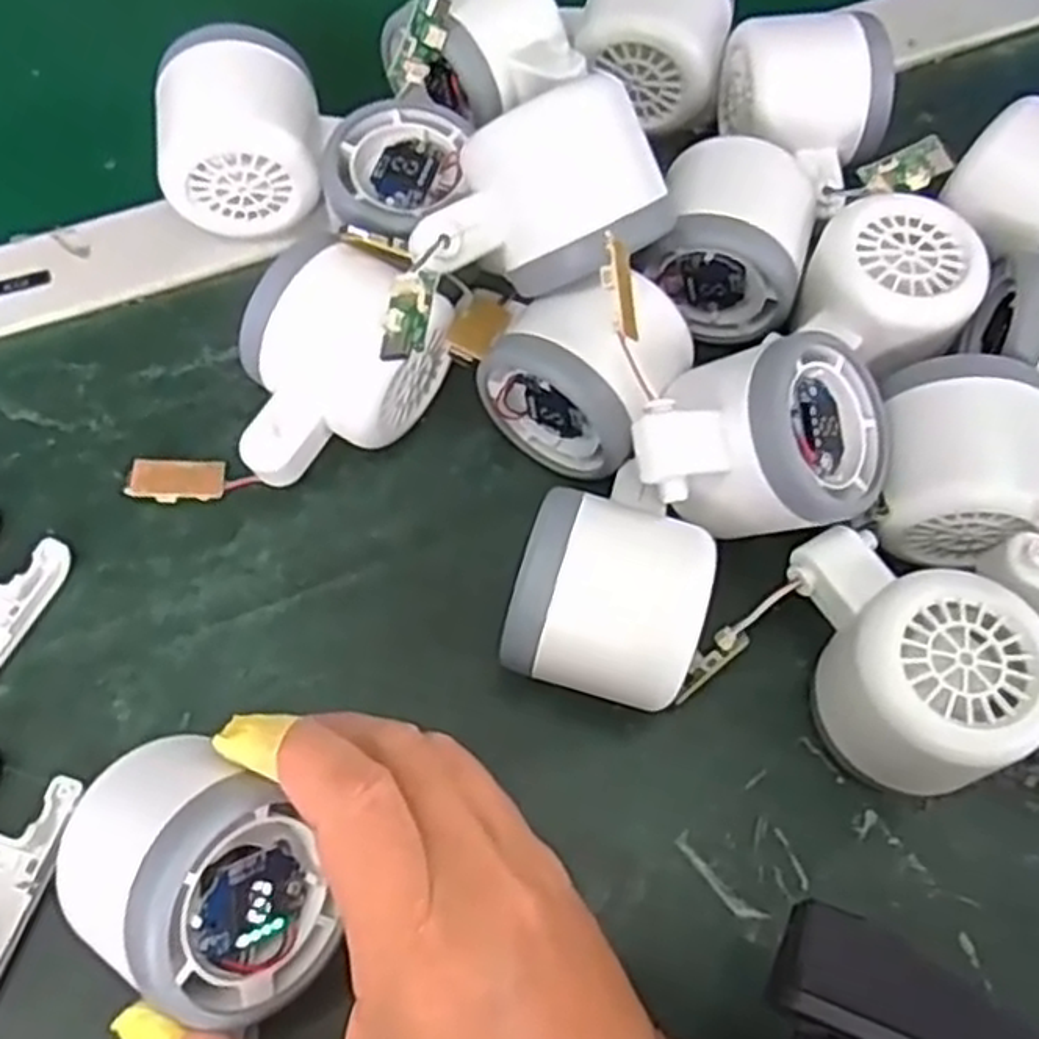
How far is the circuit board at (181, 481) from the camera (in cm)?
34.7
